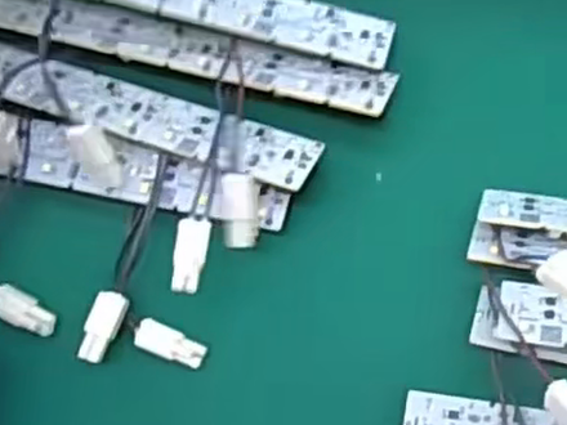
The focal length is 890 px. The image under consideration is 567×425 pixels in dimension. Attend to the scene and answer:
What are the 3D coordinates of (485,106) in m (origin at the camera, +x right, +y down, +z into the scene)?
(0.082, -0.043, 0.356)

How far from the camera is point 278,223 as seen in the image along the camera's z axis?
1.101ft

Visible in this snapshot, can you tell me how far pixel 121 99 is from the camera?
35.7 centimetres

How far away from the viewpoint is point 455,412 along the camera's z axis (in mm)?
307

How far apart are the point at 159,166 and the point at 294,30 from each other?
0.239 feet

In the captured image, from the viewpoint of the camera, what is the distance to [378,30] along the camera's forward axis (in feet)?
1.12

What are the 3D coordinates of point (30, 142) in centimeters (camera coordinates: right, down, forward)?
(-9.7, -2.7, 36.7)

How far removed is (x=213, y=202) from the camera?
1.081 ft

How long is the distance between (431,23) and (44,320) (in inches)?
7.50

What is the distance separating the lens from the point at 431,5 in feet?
1.16

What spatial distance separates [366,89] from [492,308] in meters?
0.10

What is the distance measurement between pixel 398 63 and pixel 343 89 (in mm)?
34

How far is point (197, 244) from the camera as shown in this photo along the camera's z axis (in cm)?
31.9

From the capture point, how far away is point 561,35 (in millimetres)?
354

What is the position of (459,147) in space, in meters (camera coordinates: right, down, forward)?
(0.071, -0.026, 0.355)

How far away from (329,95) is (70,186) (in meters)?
0.11

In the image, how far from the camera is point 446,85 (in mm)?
355

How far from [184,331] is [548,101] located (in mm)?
171
